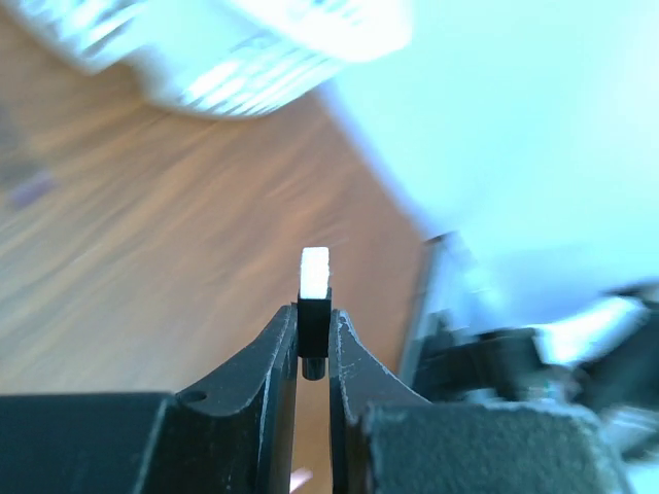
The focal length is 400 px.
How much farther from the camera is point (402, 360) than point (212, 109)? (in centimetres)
13.8
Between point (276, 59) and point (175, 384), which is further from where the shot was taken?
point (276, 59)
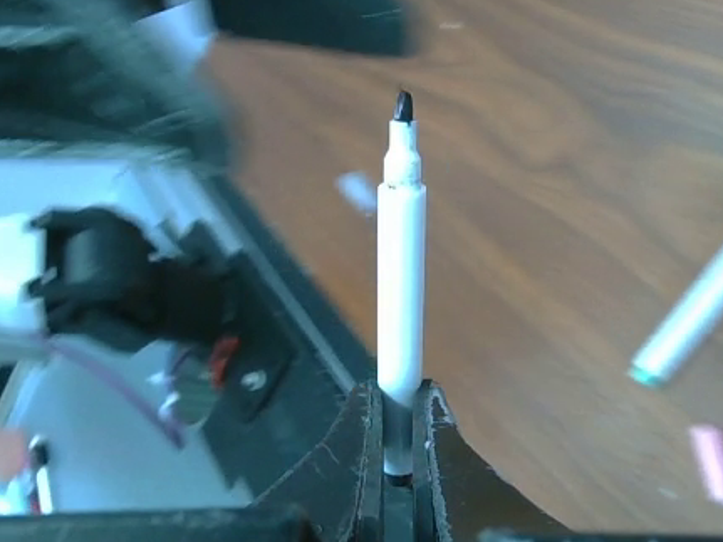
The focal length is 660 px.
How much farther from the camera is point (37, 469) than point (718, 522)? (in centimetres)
47.4
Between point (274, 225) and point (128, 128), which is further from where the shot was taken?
point (274, 225)
